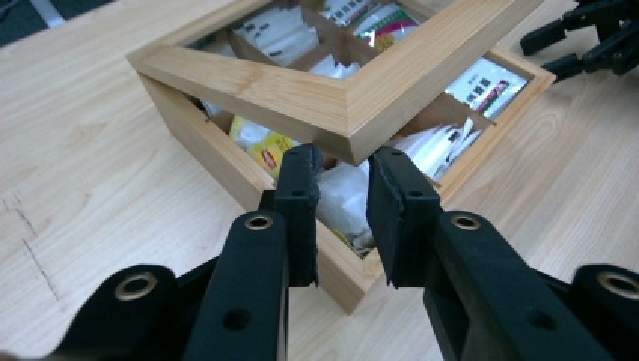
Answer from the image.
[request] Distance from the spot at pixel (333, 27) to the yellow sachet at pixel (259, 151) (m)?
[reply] Approx. 0.136 m.
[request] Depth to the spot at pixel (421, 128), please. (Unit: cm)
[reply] Approx. 26.5 cm.
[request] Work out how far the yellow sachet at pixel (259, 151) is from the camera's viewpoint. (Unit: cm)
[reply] Approx. 22.0 cm.
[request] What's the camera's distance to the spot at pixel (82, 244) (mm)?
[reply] Approx. 250 mm.
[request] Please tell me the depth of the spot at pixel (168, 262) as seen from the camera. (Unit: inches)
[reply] Approx. 9.6 in.
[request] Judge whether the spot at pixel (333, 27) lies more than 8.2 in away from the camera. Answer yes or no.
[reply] Yes.
